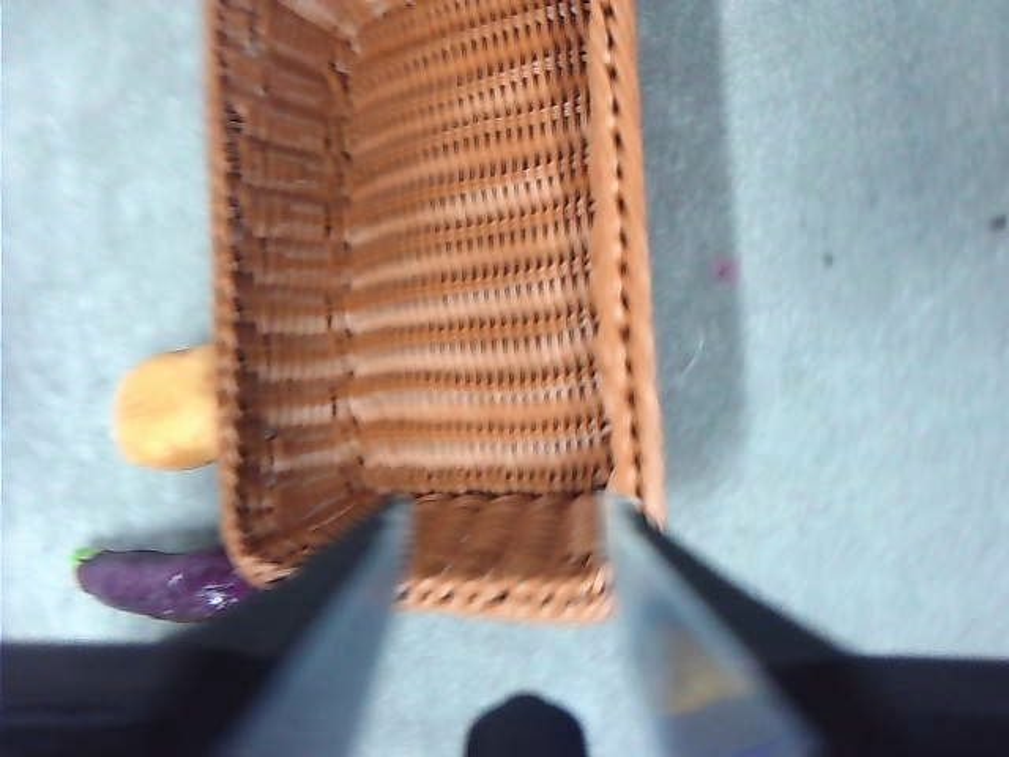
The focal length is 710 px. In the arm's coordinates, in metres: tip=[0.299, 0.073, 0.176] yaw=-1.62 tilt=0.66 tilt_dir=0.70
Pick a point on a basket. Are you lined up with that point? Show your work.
Basket: pixel (475, 284)
Where the gripper would land, going straight down: (516, 513)
Error right in the picture ~ -0.087 m
Error up in the picture ~ 0.078 m
Picture right, in the arm's axes = (cos(yaw), sin(yaw)) = (cos(-1.62), sin(-1.62)) = (-0.049, -0.999)
Picture up, in the arm's axes = (-sin(yaw), cos(yaw)) = (0.999, -0.049)
Move = error right * picture right + error up * picture up = -0.087 * (-0.049, -0.999) + 0.078 * (0.999, -0.049) = (0.082, 0.083) m
Goal = tip + move = (0.299, 0.073) + (0.082, 0.083) = (0.381, 0.156) m
Length of the move = sqrt(0.082**2 + 0.083**2) = 0.117 m
Lined up (within 0.02 m)? 0.117 >= 0.02, so no
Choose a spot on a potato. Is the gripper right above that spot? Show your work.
Potato: pixel (166, 410)
Where the gripper would land, going straight down: (516, 513)
Error right in the picture ~ -0.241 m
Error up in the picture ~ 0.026 m
Picture right, in the arm's axes = (cos(yaw), sin(yaw)) = (cos(-1.62), sin(-1.62)) = (-0.049, -0.999)
Picture up, in the arm's axes = (-sin(yaw), cos(yaw)) = (0.999, -0.049)
Move = error right * picture right + error up * picture up = -0.241 * (-0.049, -0.999) + 0.026 * (0.999, -0.049) = (0.038, 0.239) m
Goal = tip + move = (0.299, 0.073) + (0.038, 0.239) = (0.337, 0.312) m
Length of the move = sqrt(0.038**2 + 0.239**2) = 0.242 m
Lined up (within 0.02 m)? 0.242 >= 0.02, so no
